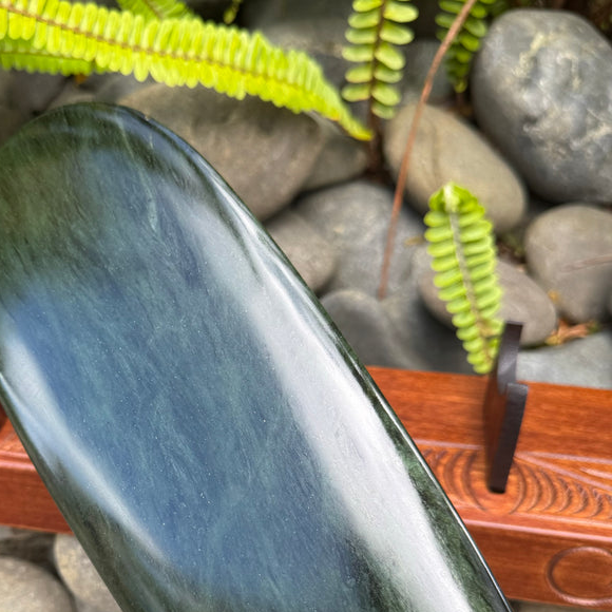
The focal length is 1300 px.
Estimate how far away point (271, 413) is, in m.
0.451
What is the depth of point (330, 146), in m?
0.721
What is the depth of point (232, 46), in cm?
59.8
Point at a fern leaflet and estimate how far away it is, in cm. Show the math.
Position in the image: (466, 271)
Opposite edges: (450, 183), (488, 370)
Apparent size = sqrt((488 - 450)^2 + (370 - 183)^2) = 191 px
Physical size ≈ 9.2 cm
Distance = focal length * physical size / apparent size = 1300 * 9.2 / 191 = 62.6 cm
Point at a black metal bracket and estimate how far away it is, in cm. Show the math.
Position in the image: (504, 410)
Opposite edges: (496, 491), (511, 322)
Apparent size = sqrt((511 - 496)^2 + (491 - 322)^2) = 170 px
Physical size ≈ 6.9 cm
Distance = focal length * physical size / apparent size = 1300 * 6.9 / 170 = 52.8 cm
